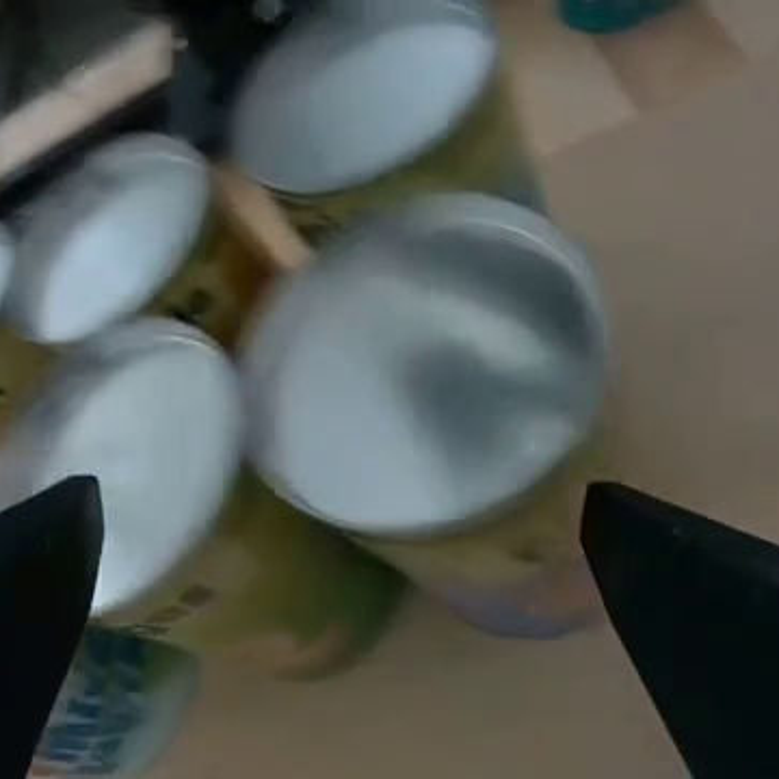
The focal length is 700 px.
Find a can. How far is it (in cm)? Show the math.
Location: (429, 345)
Opposite edges: (252, 406), (596, 418)
Size in pixels = sqrt((596 - 252)^2 + (418 - 406)^2) = 344 px
Real size ≈ 6.1 cm
Distance = focal length * real size / size in pixels = 700 * 6.1 / 344 = 12.4 cm
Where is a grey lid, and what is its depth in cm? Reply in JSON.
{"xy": [366, 85], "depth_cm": 16.4}
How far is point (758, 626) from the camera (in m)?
0.075
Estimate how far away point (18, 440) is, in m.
0.162
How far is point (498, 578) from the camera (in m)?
0.138
